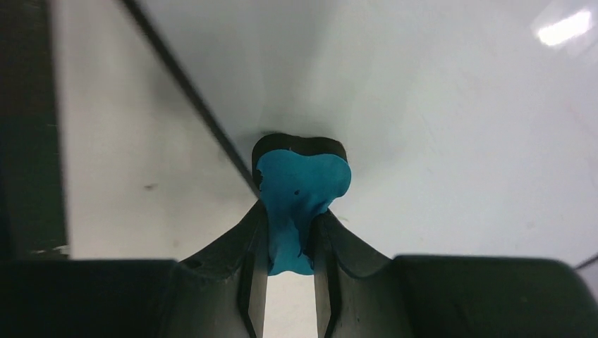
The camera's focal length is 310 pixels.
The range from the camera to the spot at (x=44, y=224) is 15.9 cm.
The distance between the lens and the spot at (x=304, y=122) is 18.5 cm.
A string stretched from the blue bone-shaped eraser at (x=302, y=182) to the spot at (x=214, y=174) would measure 8.3 cm.
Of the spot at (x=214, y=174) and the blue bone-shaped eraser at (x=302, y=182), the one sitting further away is the spot at (x=214, y=174).
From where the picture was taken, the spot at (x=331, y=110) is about 18.8 cm away.
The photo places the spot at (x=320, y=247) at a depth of 10.3 cm.
